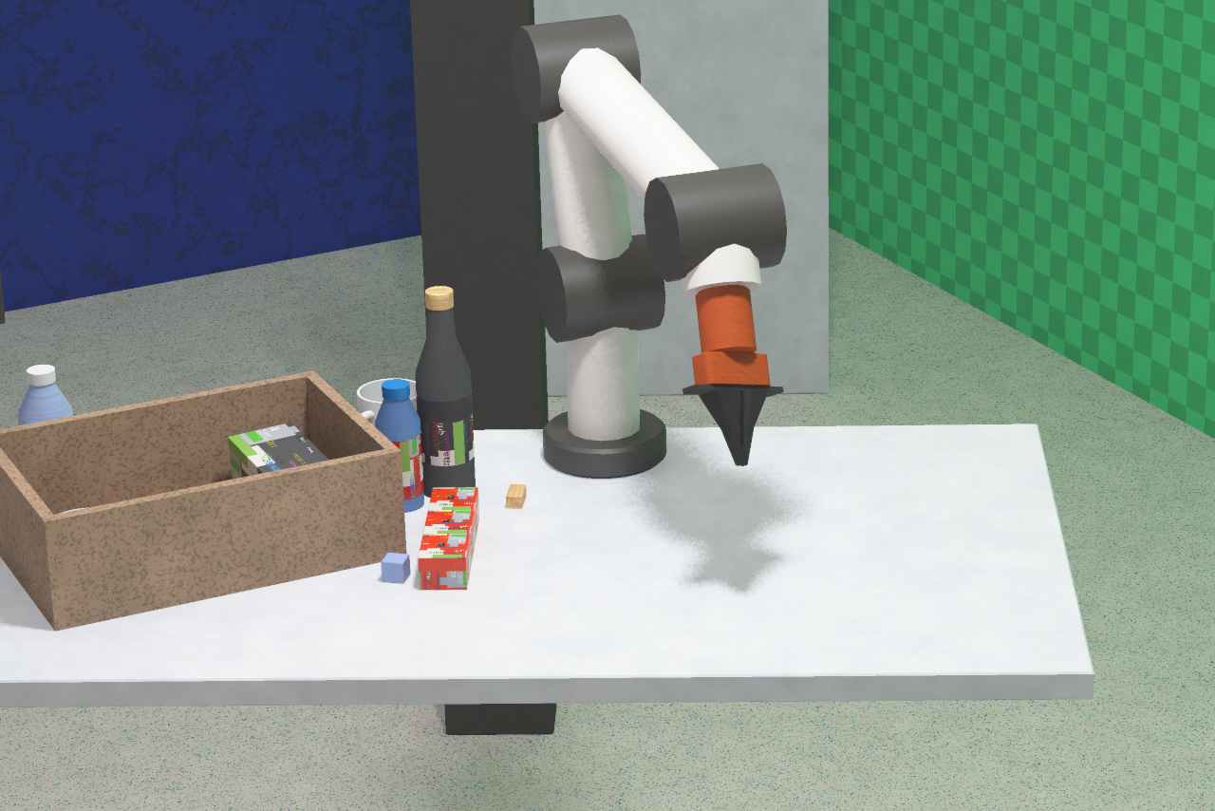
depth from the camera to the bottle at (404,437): 357 centimetres
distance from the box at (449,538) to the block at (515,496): 17 centimetres
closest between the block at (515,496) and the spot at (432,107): The block at (515,496)
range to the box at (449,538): 344 centimetres
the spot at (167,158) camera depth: 704 centimetres
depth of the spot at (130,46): 692 centimetres
